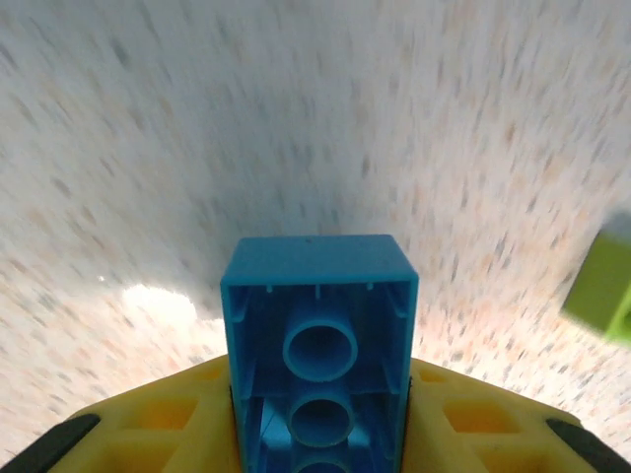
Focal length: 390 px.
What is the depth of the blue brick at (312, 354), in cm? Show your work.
Physical size ≈ 3.3 cm
Edges: (229, 354), (409, 354)
Apparent size = 409 - 229 = 180 px
Distance from the camera = focal length * physical size / apparent size = 390 * 3.3 / 180 = 7.2 cm
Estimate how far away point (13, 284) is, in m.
0.111
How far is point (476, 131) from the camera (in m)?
0.118
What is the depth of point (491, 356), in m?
0.140
